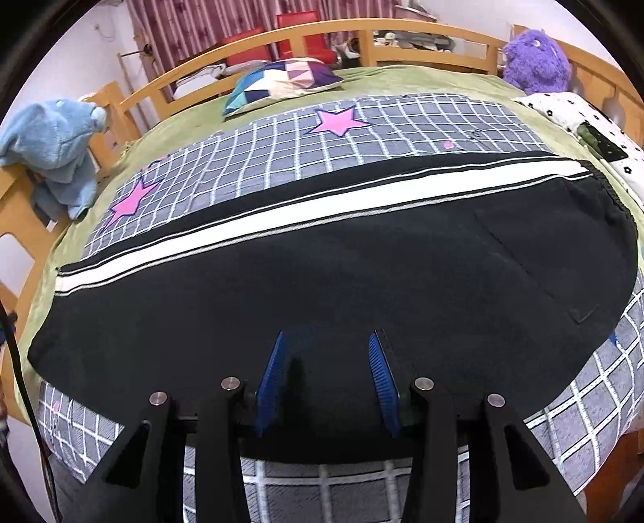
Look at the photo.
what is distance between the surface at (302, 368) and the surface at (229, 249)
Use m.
Approx. 0.137 m.
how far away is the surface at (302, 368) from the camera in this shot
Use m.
Approx. 0.141 m.
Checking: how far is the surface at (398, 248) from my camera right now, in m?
Approx. 0.194 m.
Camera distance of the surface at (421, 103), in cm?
Approx. 41.9 cm.
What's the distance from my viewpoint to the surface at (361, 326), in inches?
Approx. 6.2 in.
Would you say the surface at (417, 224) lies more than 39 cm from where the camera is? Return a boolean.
False
